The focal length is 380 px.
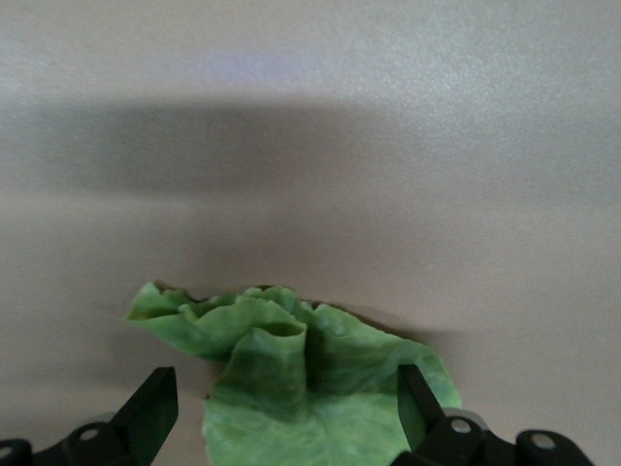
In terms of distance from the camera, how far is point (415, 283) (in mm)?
145

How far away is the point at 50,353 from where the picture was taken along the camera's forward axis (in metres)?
0.161

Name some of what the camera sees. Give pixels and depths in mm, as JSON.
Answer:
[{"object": "lettuce", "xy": [301, 389], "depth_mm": 148}]

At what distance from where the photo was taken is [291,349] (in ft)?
0.458

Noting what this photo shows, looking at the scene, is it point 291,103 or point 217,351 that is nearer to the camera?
point 291,103

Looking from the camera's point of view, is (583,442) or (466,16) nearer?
(466,16)

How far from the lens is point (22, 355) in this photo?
162mm

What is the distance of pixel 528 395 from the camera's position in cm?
15.9

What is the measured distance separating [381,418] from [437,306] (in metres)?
0.053

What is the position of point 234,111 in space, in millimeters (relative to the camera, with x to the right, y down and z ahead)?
(-27, -42, 129)

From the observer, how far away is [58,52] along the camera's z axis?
125 mm

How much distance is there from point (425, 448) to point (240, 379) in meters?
0.079

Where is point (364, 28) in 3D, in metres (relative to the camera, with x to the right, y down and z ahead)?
(0.016, -0.066, 0.119)

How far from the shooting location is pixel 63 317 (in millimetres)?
156

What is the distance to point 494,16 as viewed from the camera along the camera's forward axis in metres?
0.117

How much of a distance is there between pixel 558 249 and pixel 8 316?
22.2 cm

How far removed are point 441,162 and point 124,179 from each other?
0.114m

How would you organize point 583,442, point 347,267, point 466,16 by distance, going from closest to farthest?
point 466,16 → point 347,267 → point 583,442
